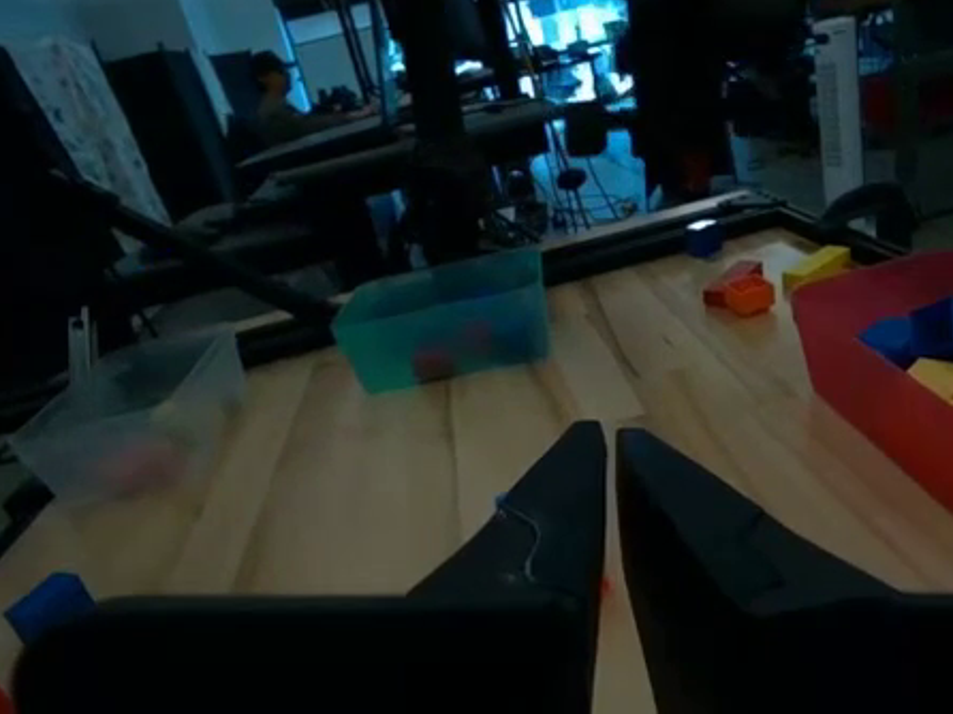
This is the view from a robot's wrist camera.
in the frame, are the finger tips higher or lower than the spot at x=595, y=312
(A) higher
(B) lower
(B) lower
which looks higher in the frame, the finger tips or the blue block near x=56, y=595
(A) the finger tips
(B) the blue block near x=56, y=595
(A) the finger tips
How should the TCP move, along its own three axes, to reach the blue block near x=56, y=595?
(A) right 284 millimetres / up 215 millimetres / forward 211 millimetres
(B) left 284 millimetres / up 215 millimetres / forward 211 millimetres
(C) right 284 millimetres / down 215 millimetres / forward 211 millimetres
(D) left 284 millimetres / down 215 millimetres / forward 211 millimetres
(D) left 284 millimetres / down 215 millimetres / forward 211 millimetres
